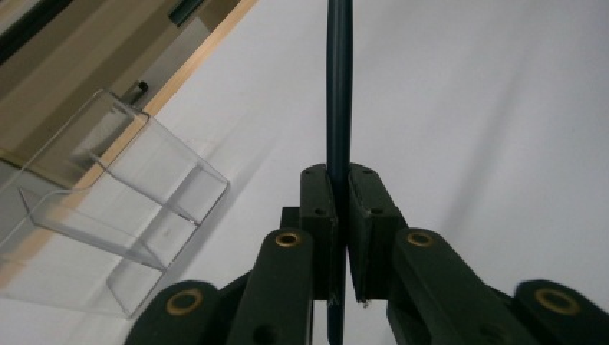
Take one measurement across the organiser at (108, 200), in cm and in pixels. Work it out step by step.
Actual span ~ 11.6 cm
Opposite edges: (24, 166), (162, 273)
Span in pixels = sqrt((162 - 24)**2 + (273 - 166)**2) = 175 px
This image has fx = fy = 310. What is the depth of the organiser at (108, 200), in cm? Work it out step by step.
Distance = focal length * actual span / span in pixels = 310 * 11.6 / 175 = 20.5 cm
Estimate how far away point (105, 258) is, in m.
0.20
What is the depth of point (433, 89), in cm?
21.8
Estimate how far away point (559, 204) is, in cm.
14.8
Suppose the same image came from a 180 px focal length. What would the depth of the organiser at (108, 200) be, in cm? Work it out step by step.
Distance = focal length * actual span / span in pixels = 180 * 11.6 / 175 = 11.9 cm
